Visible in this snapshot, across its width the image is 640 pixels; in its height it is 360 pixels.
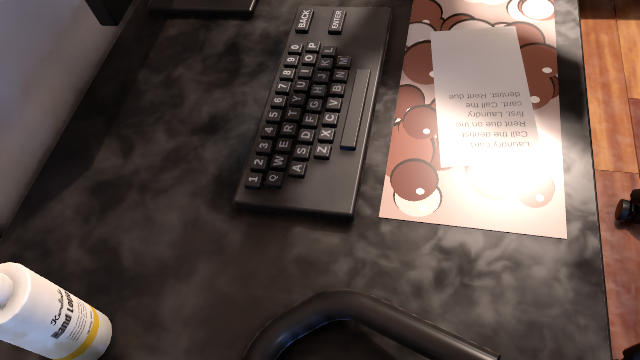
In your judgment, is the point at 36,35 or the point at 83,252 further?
the point at 36,35

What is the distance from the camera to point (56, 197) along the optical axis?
1.808 feet

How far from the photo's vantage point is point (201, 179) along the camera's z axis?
0.537m

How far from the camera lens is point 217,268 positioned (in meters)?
0.477

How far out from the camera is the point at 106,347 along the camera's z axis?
1.470ft

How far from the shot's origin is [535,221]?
1.497 ft

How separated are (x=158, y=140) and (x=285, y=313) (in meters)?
0.275

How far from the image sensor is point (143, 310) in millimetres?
465

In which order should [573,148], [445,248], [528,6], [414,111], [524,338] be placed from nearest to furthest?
[524,338]
[445,248]
[573,148]
[414,111]
[528,6]

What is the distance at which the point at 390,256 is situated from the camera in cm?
46.0

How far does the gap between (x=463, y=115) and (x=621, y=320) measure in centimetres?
85.3

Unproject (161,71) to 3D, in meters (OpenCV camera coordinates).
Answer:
(-0.205, -0.140, 0.637)

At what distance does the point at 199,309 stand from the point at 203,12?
417mm

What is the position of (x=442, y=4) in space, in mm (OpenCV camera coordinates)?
(156, -224, 629)

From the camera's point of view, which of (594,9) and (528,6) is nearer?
(528,6)

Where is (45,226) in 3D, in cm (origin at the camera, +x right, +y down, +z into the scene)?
(-29.6, 5.0, 53.2)

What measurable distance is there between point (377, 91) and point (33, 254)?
0.407m

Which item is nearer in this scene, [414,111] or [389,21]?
[414,111]

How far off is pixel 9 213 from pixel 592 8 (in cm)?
173.3

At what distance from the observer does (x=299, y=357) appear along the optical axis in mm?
422

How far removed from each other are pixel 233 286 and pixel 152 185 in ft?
0.521

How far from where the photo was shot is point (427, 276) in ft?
1.459

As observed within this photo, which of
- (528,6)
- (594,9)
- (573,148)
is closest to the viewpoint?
(573,148)
